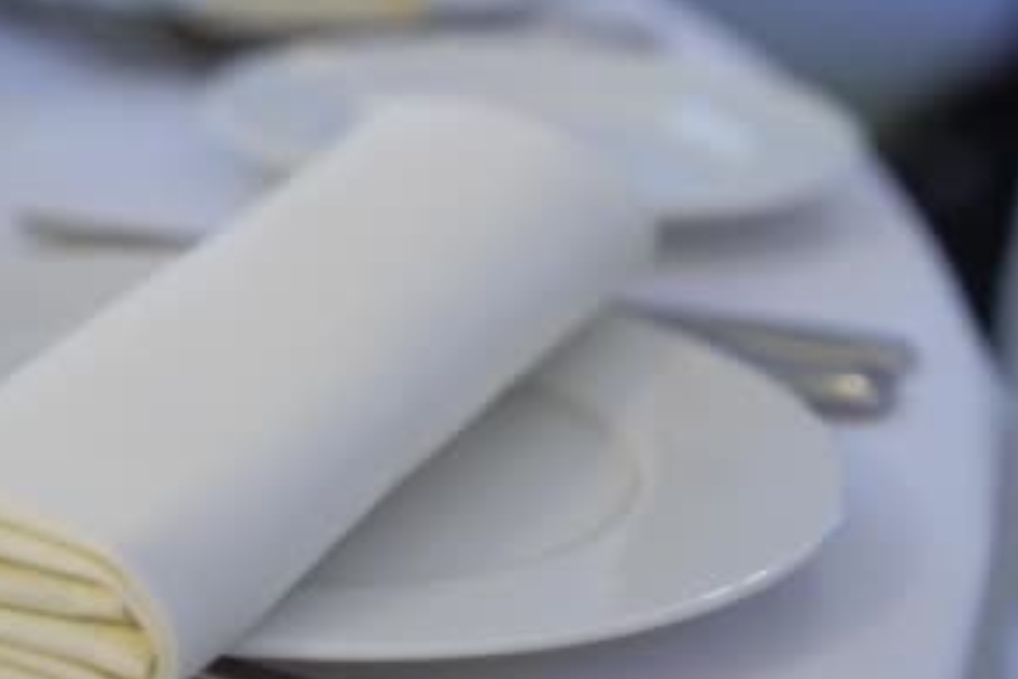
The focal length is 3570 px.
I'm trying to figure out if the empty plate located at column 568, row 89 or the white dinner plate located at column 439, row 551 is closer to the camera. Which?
The white dinner plate
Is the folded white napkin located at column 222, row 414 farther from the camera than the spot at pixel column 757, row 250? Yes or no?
No
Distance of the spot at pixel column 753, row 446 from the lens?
0.695 m
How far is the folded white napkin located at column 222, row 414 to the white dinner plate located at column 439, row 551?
0.057 m
